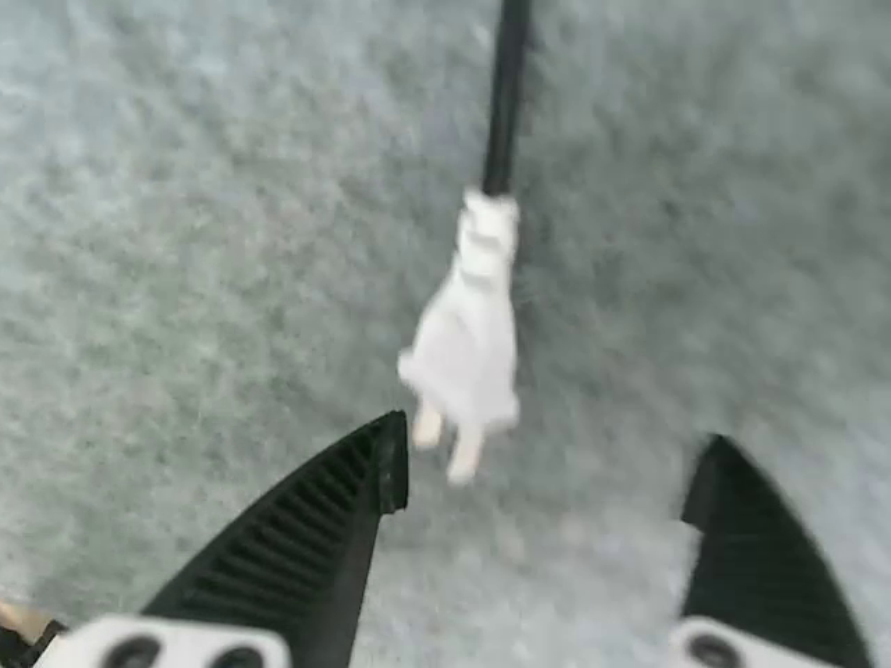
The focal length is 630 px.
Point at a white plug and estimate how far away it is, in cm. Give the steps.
Pixel: (460, 365)
Opposite edges: (415, 336), (514, 336)
Apparent span = 514 - 415 = 99 px
Actual span ≈ 1.9 cm
Depth = focal length * actual span / apparent span = 630 * 1.9 / 99 = 12.1 cm
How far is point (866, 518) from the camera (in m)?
0.13
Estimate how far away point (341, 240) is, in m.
0.12
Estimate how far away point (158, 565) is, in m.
0.19
